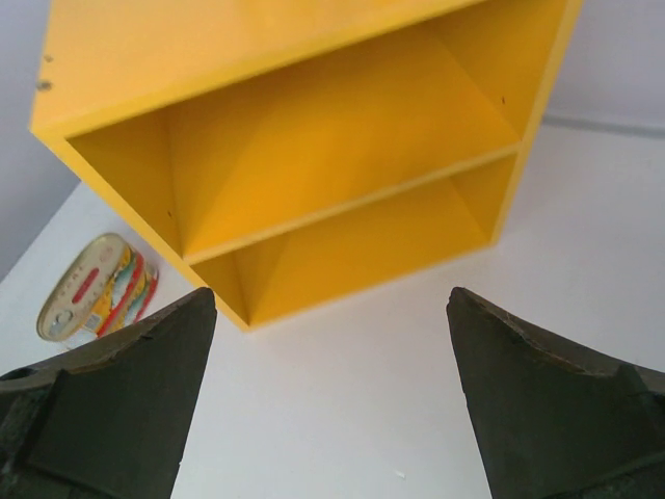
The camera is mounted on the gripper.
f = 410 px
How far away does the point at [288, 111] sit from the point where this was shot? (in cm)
About 43.7 cm.
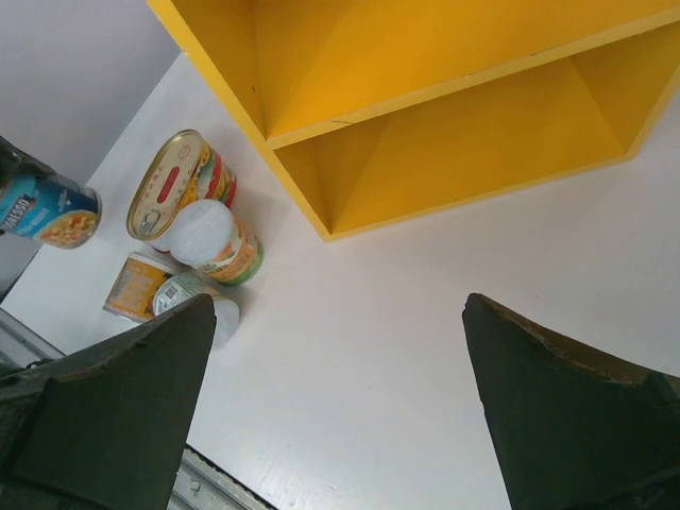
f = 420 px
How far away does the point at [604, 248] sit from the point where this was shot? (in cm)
About 40.9 cm.
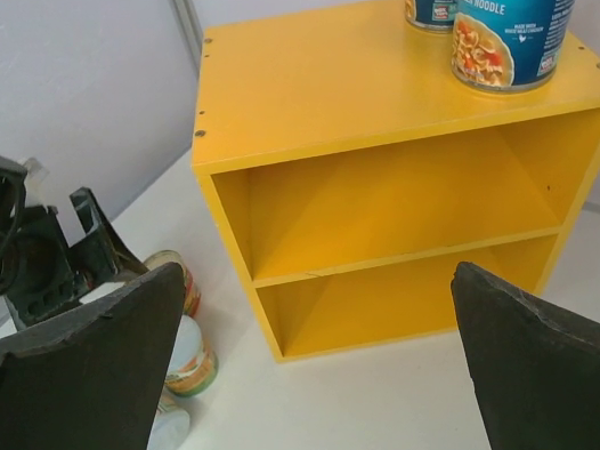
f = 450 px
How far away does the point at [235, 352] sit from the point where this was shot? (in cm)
About 61.9 cm.
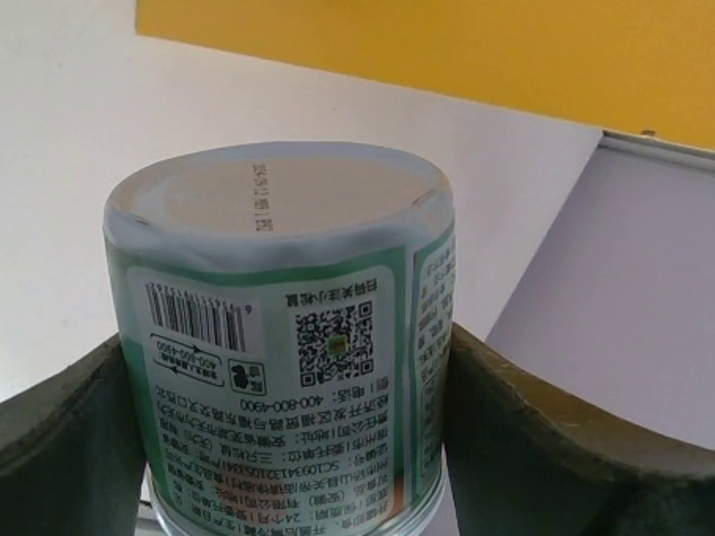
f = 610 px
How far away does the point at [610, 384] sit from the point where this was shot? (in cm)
About 85.9 cm.
